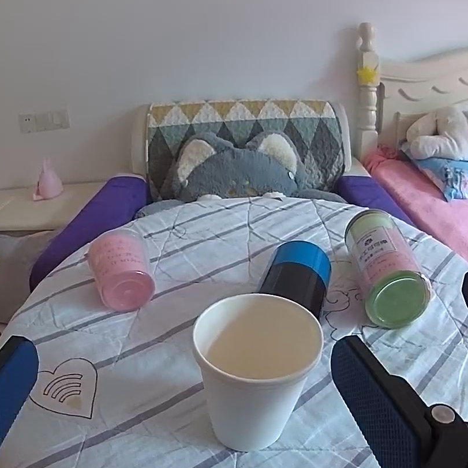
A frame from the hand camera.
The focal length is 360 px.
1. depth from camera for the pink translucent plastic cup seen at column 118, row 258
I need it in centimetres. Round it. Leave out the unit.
35
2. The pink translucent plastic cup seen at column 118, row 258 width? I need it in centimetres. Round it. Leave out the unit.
6
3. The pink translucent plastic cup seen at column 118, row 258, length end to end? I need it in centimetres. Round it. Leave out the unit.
9
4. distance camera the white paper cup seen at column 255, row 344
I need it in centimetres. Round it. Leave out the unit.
22
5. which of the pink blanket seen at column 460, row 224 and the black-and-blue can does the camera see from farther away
pink blanket
